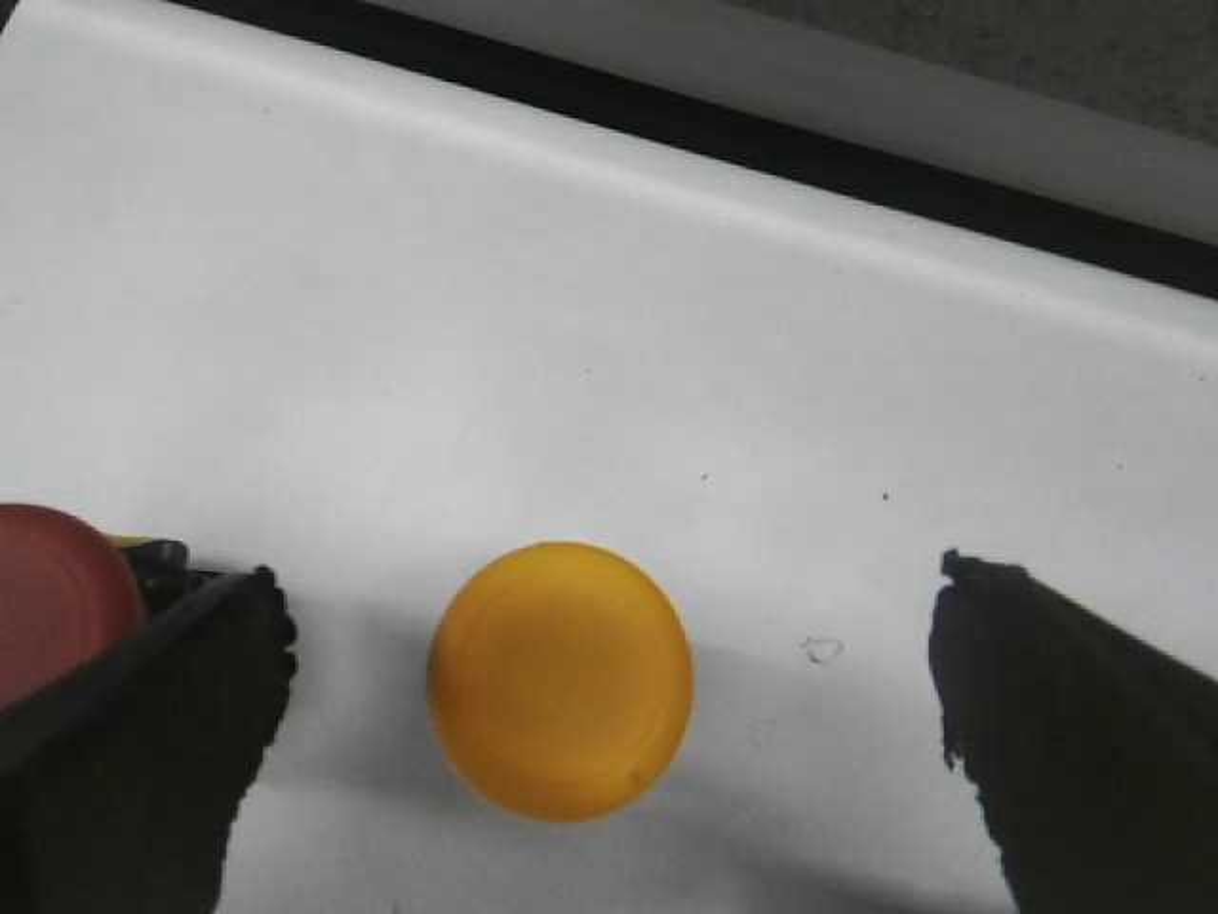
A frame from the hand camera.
If someone who confuses left with right were asked to point at the object on the left here, which would they point at, the yellow button at (560, 676) or the red button at (69, 595)? The yellow button.
Suppose the yellow button at (560, 676) is rotated so it points at the red button at (69, 595). Does it then point right or left in the camera's view? Left.
